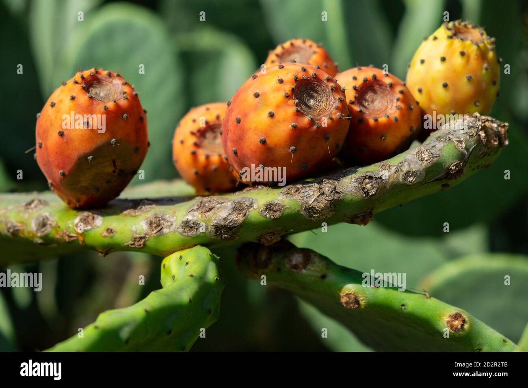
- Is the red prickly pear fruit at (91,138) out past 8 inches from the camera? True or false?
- True.
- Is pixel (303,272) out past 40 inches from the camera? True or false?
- False.
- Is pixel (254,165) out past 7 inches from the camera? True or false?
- True.
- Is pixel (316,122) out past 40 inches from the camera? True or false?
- False.
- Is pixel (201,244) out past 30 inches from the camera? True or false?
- False.
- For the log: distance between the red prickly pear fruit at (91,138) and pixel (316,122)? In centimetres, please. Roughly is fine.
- 11 centimetres.
